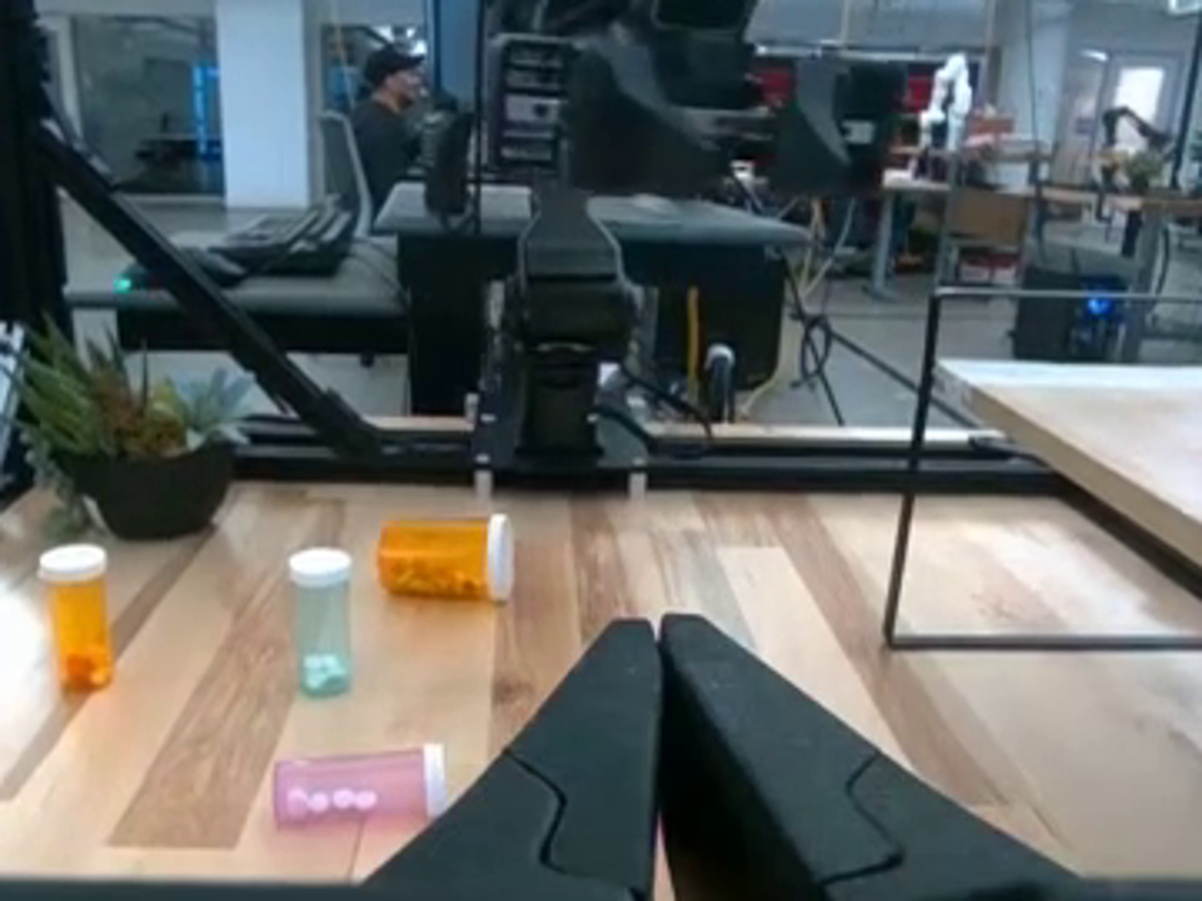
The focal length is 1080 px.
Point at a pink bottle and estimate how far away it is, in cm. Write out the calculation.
Pixel: (375, 785)
Opposite edges: (275, 797), (442, 780)
Size in pixels = √((442 − 275)² + (797 − 780)²) = 168 px
Physical size ≈ 6.5 cm
Depth = focal length × physical size / size in pixels = 1080 × 6.5 / 168 = 41.8 cm
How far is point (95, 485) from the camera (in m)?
0.658
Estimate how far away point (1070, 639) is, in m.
0.573
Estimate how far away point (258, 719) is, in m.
0.485
